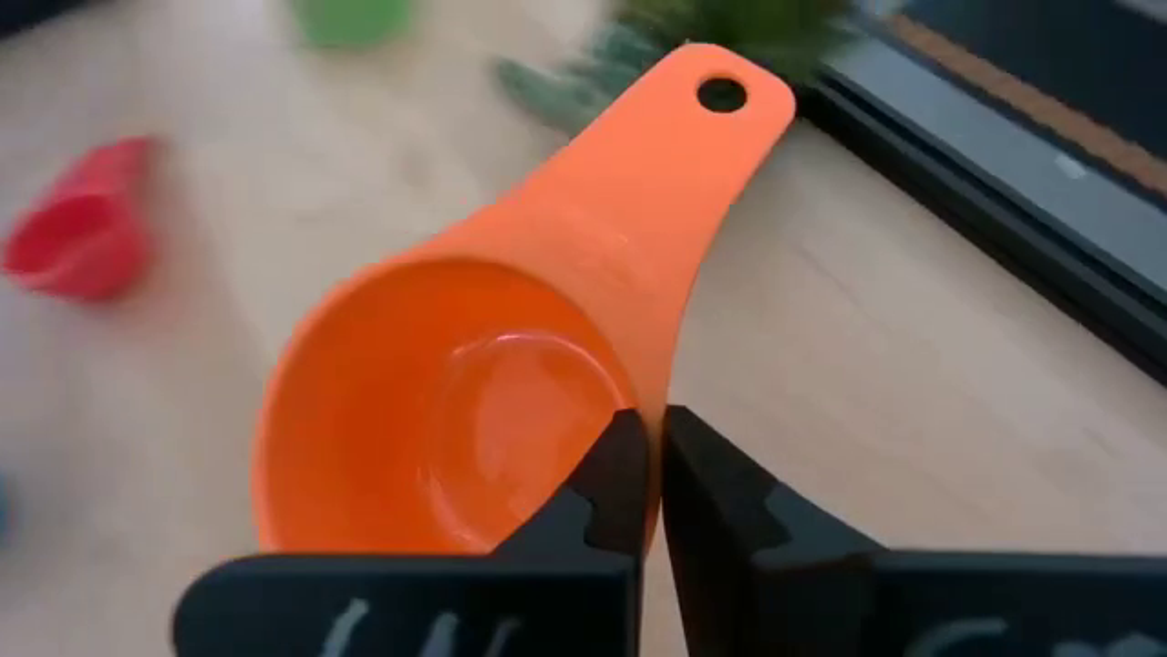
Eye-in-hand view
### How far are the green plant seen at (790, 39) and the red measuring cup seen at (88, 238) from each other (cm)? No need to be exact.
34

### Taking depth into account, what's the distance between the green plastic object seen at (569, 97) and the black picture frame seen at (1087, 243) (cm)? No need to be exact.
25

